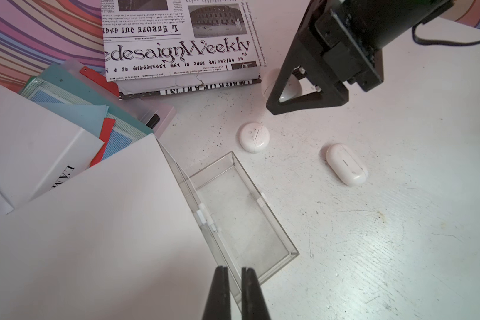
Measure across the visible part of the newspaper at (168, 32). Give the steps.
True size ≈ 25.1 cm
Edges: (103, 38), (254, 26)
Size in pixels = sqrt((254 - 103)^2 + (38 - 26)^2) = 151 px
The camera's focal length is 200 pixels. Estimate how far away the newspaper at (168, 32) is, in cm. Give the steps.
Distance from the camera = focal length * true size / size in pixels = 200 * 25.1 / 151 = 33.2 cm
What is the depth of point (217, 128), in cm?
34.6
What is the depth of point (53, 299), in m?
0.13
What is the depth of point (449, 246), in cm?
26.2
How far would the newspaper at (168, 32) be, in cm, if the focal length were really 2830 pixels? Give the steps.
Distance from the camera = focal length * true size / size in pixels = 2830 * 25.1 / 151 = 470.4 cm
